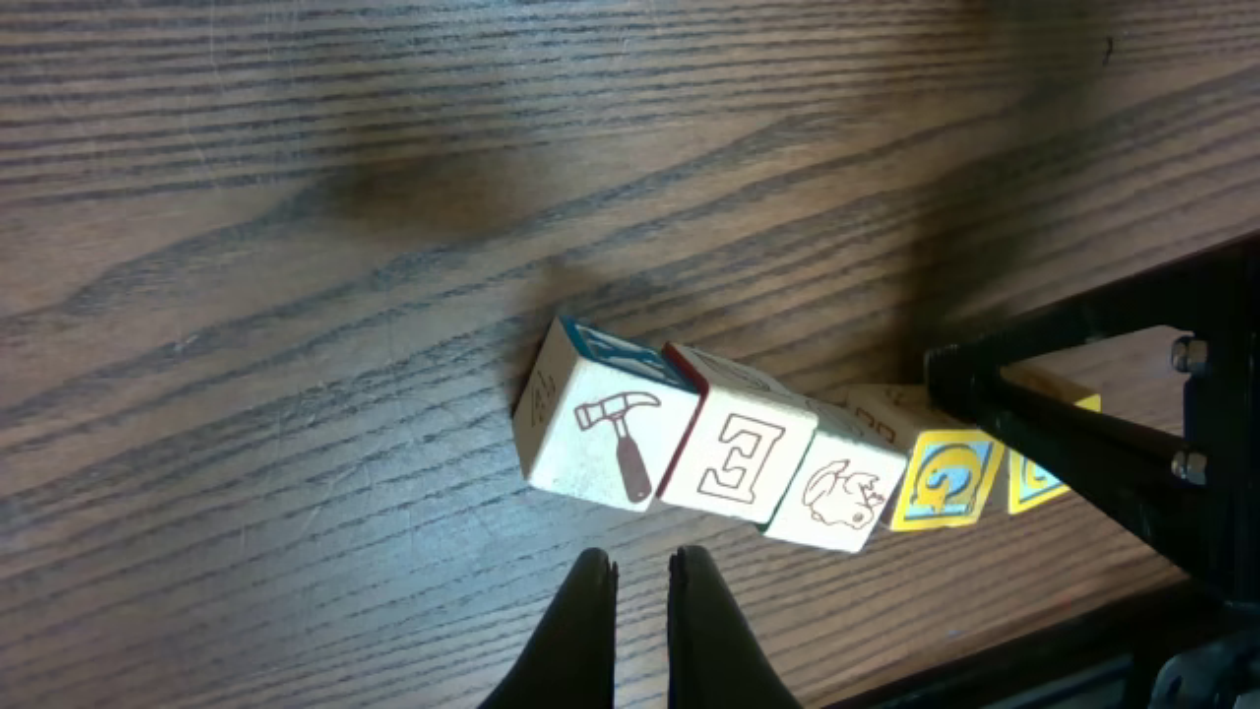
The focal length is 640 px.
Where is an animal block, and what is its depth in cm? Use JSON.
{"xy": [951, 451], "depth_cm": 16.4}
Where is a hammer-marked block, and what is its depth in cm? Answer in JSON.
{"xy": [605, 406], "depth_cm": 13.0}
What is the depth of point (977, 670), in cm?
24.2
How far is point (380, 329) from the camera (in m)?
0.142
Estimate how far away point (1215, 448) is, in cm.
11.5
